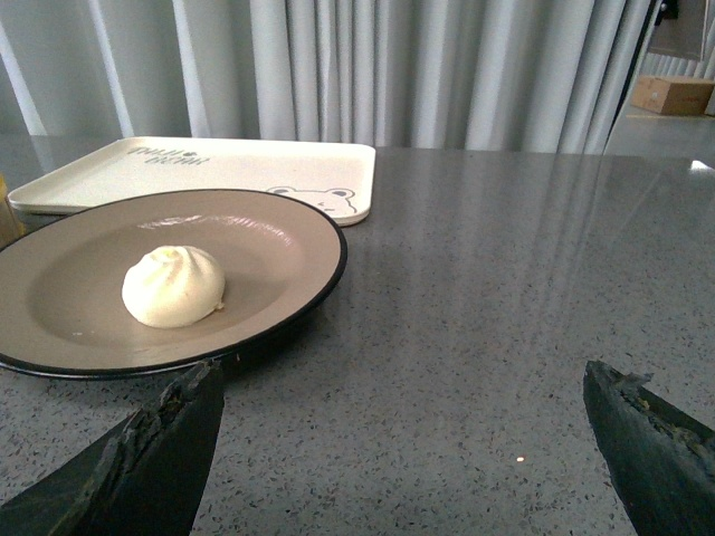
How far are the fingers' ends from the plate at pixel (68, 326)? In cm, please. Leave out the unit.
23.3

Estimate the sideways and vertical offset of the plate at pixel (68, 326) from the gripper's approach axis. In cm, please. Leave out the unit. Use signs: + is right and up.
(-17.5, -8.4)

